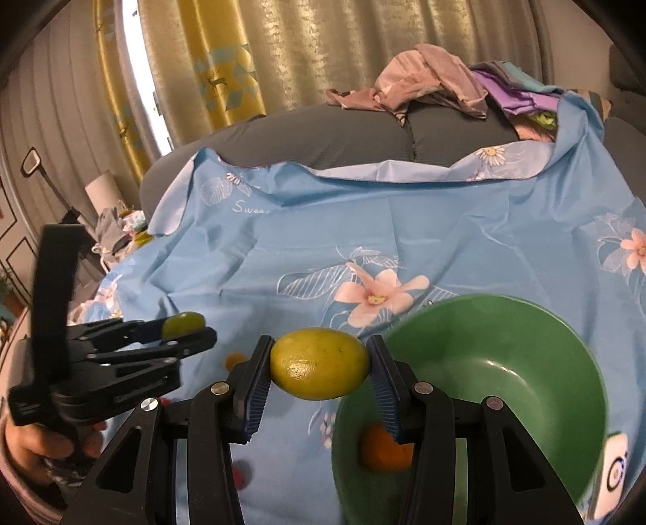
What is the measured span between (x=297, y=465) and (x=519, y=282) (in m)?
0.335

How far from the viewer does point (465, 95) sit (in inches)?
13.39

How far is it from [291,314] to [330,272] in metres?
0.068

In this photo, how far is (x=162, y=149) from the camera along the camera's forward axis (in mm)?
833

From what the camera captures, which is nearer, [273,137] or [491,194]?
[491,194]

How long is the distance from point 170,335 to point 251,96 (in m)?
0.977

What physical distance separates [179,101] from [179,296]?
0.911 metres

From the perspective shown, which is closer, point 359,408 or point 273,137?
point 359,408

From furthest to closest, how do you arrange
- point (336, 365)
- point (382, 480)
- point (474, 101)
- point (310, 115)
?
point (310, 115), point (474, 101), point (382, 480), point (336, 365)

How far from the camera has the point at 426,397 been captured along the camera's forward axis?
7.0cm

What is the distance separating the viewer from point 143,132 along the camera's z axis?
2.351 ft

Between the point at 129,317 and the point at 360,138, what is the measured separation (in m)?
0.574

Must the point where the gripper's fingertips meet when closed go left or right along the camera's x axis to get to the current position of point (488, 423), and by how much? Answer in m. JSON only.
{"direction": "right", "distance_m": 0.051}

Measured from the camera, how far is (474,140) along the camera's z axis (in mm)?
397

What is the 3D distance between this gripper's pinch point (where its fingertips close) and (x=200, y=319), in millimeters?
116

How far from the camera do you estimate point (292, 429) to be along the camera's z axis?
197 millimetres

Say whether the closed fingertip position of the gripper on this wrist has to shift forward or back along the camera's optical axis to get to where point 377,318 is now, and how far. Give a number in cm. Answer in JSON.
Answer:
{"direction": "forward", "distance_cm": 10.0}

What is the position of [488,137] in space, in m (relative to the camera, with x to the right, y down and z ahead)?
(0.361, -0.304, 0.387)

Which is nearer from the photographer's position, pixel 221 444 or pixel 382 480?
pixel 221 444

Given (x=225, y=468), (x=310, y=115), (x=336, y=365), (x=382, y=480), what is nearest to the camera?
(x=225, y=468)

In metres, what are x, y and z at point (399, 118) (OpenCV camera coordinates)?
(0.166, -0.343, 0.441)

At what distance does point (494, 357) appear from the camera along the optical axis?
18.2cm

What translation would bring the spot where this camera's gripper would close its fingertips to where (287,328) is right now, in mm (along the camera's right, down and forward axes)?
(-42, 24, 156)

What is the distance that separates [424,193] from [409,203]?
5.6 centimetres

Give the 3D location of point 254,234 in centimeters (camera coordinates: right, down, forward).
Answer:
(-12.7, -8.0, 45.1)

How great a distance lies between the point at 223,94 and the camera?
707 millimetres

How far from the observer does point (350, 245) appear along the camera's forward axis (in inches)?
14.71
